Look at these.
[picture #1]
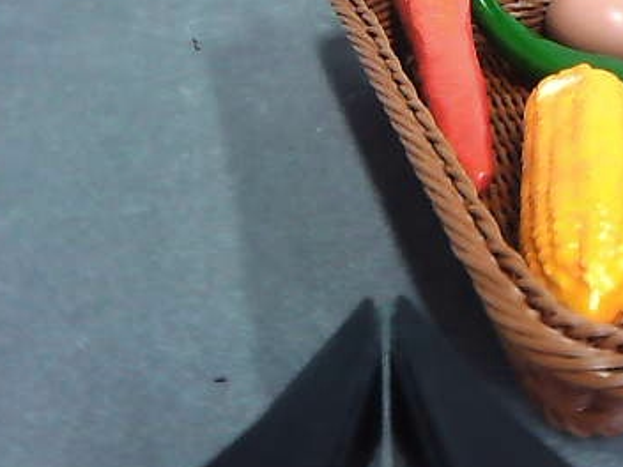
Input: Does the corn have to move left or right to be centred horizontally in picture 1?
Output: left
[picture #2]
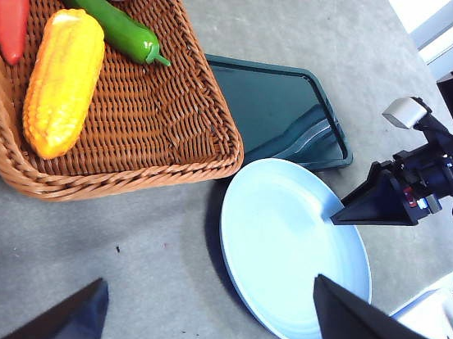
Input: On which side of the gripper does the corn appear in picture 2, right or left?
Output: left
